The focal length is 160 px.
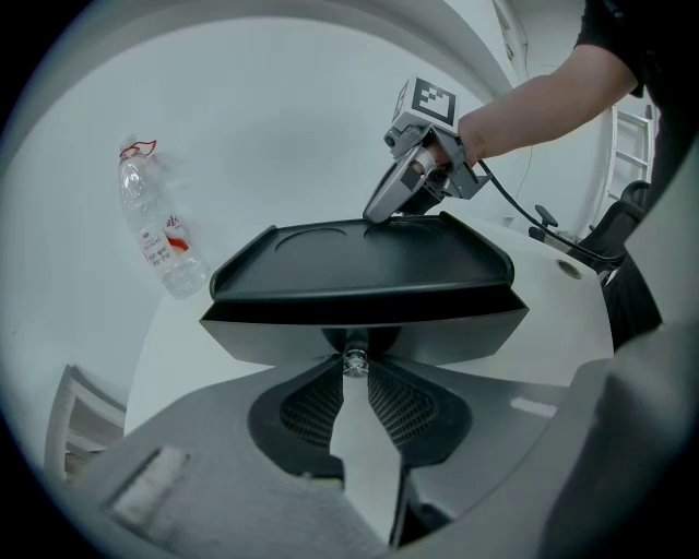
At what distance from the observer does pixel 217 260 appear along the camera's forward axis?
0.310 metres

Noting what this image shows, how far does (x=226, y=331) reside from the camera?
11.7cm

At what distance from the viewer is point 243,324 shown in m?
0.111

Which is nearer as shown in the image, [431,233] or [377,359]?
[377,359]

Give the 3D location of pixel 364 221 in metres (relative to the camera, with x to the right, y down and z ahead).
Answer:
(0.017, -0.073, 0.205)

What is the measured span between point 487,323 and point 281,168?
1.381 ft

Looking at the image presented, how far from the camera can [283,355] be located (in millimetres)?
126

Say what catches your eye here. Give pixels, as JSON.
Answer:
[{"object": "small clear knob", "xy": [353, 358]}]

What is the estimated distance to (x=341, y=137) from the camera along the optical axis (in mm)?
318

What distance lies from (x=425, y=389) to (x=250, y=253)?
18.8cm

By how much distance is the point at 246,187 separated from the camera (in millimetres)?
284

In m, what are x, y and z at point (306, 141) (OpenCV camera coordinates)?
(-0.097, -0.298, 0.292)

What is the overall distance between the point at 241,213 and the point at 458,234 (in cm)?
39.0

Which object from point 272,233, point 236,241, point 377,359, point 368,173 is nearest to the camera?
point 377,359

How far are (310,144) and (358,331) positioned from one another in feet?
1.292

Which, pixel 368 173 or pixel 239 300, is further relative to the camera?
pixel 368 173

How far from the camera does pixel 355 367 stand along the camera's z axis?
0.107 metres

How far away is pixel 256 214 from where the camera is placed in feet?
1.051
